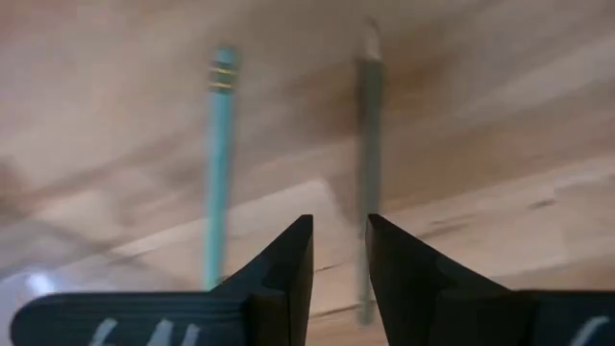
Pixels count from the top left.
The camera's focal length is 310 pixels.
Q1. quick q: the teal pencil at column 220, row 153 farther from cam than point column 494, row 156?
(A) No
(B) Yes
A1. B

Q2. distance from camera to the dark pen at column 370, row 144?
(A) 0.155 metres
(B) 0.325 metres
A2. A

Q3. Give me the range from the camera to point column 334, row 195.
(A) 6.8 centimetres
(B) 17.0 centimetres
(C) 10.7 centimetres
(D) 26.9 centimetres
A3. B

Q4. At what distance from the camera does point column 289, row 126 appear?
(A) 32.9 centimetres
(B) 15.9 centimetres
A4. B

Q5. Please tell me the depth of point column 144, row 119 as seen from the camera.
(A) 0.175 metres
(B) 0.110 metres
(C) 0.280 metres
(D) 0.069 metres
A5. A

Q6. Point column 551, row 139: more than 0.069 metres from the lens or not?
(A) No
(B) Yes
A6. B

